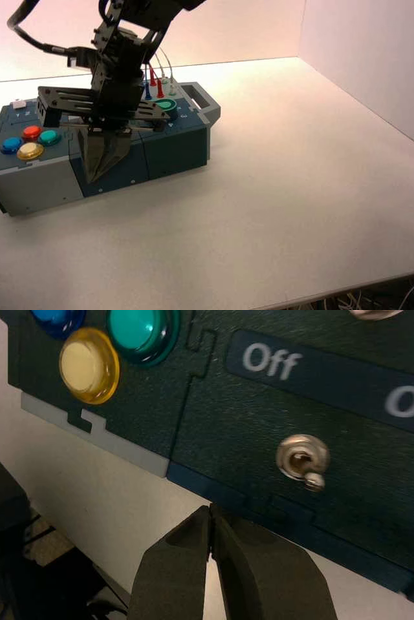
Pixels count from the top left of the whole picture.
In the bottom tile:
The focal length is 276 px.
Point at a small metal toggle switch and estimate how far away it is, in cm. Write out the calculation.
Position in the image: (302, 460)
Opposite edges: (276, 455), (327, 465)
Apparent span = sqrt((327 - 276)^2 + (465 - 455)^2) = 52 px
Physical span ≈ 1.7 cm
Distance from the camera = focal length * physical span / apparent span = 276 * 1.7 / 52 = 9.0 cm
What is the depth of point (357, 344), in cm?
8.3
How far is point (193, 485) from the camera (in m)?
0.12
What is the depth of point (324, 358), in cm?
8.8
